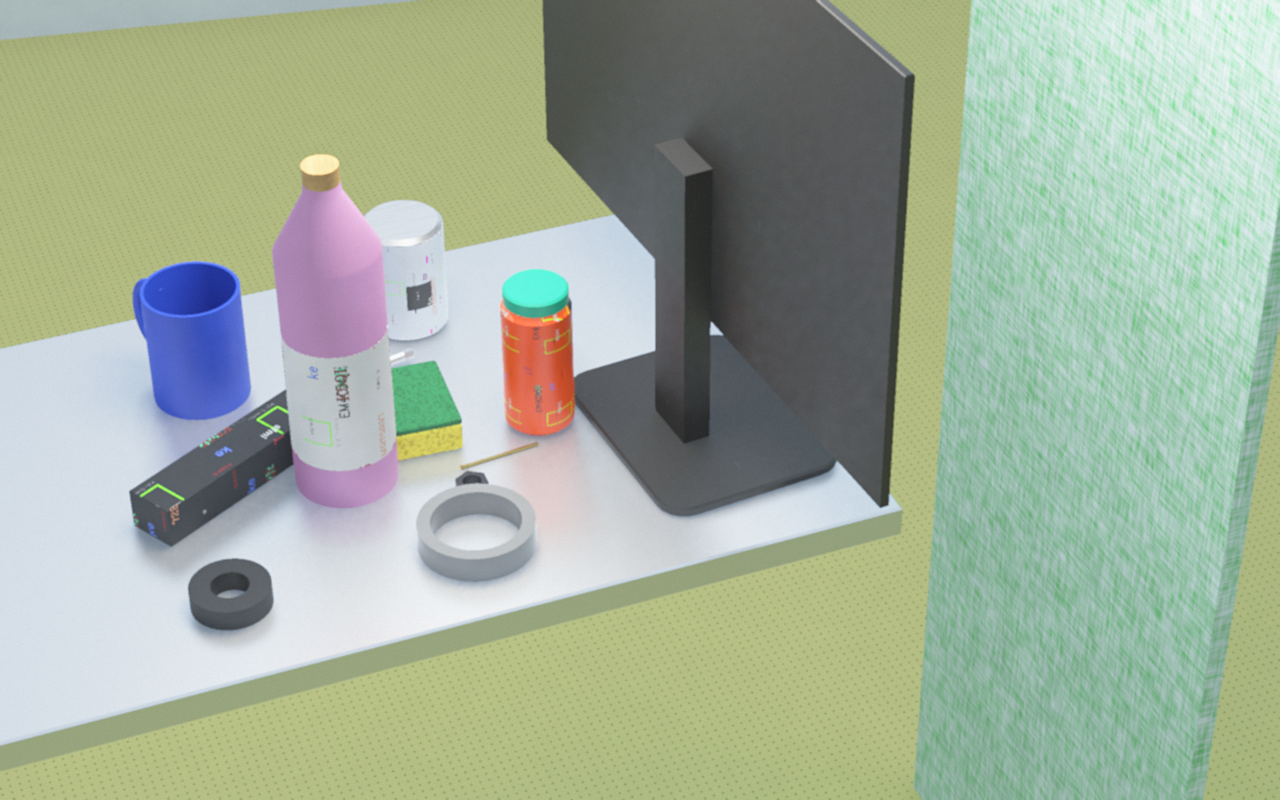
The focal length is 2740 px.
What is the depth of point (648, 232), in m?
2.37
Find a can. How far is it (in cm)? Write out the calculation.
Location: (412, 268)
Opposite edges: (399, 201), (427, 336)
Span in pixels = sqrt((427 - 399)**2 + (336 - 201)**2) = 138 px
Real span ~ 12.5 cm
Depth = focal length * real span / span in pixels = 2740 * 12.5 / 138 = 248.2 cm
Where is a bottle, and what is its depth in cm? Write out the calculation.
Location: (335, 345)
Opposite edges: (280, 335), (387, 327)
Span in pixels = sqrt((387 - 280)**2 + (335 - 327)**2) = 107 px
Real span ~ 8.7 cm
Depth = focal length * real span / span in pixels = 2740 * 8.7 / 107 = 222.8 cm
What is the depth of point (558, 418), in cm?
237.1
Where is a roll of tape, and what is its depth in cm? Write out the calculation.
Location: (234, 607)
Opposite edges: (189, 598), (272, 589)
Span in pixels = sqrt((272 - 189)**2 + (598 - 589)**2) = 83 px
Real span ~ 6.6 cm
Depth = focal length * real span / span in pixels = 2740 * 6.6 / 83 = 217.9 cm
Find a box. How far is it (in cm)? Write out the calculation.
Location: (215, 474)
Opposite edges: (137, 527), (289, 426)
Span in pixels = sqrt((289 - 137)**2 + (527 - 426)**2) = 182 px
Real span ~ 15.6 cm
Depth = focal length * real span / span in pixels = 2740 * 15.6 / 182 = 234.9 cm
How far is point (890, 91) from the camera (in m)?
1.90
